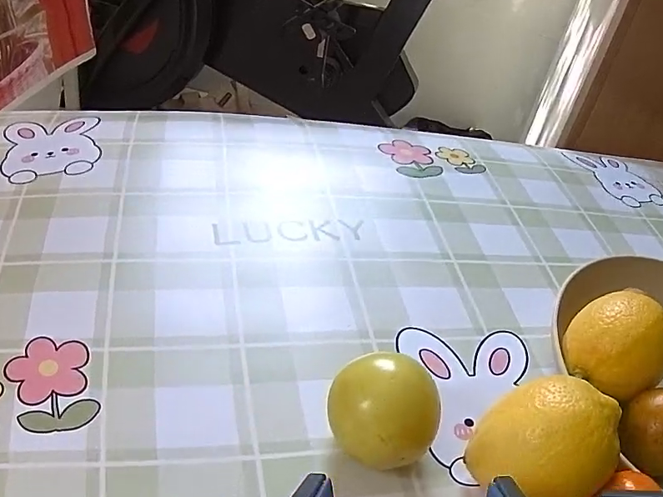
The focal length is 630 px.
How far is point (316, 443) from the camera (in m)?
0.26
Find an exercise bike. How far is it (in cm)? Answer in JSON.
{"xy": [328, 59], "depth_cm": 100.3}
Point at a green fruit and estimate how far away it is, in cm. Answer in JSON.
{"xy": [384, 405], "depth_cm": 23.5}
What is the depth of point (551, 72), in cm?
119.8
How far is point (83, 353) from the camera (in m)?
0.26
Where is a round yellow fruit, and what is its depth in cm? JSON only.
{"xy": [620, 341], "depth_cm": 27.9}
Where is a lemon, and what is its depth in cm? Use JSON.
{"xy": [550, 435], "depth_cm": 23.0}
